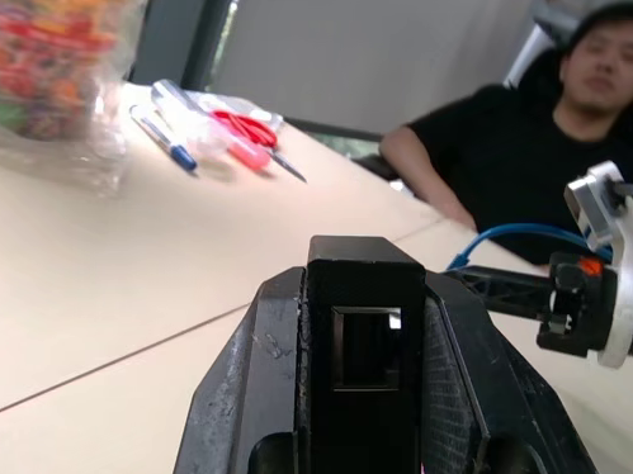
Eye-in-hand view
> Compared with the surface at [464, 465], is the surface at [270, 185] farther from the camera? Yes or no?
yes
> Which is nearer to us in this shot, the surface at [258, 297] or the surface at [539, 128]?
the surface at [258, 297]
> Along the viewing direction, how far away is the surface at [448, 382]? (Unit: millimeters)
~69 millimetres
